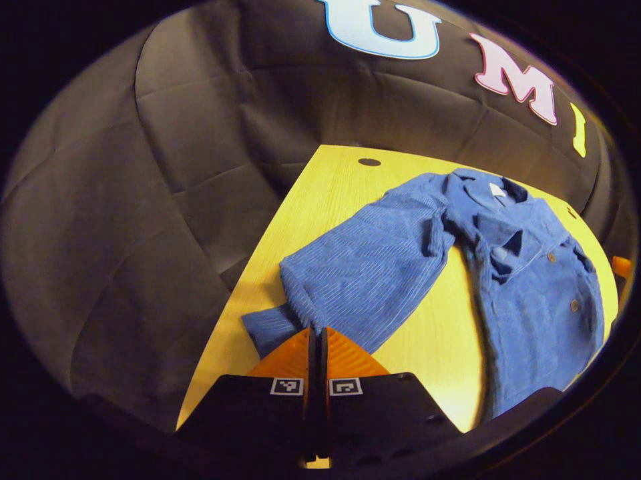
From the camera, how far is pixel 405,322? About 17.5 cm.
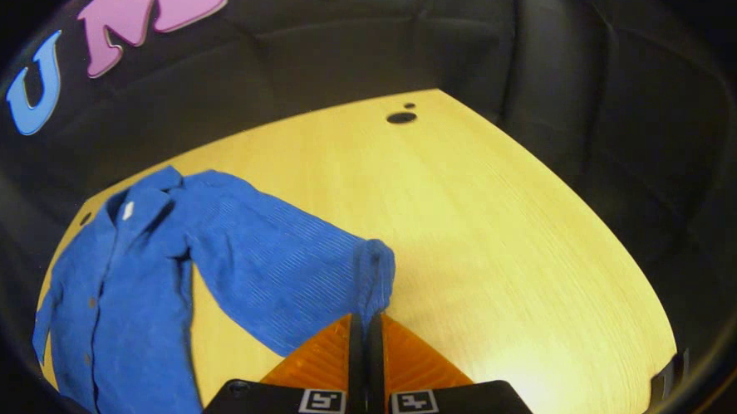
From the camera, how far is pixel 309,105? About 52.1 cm.
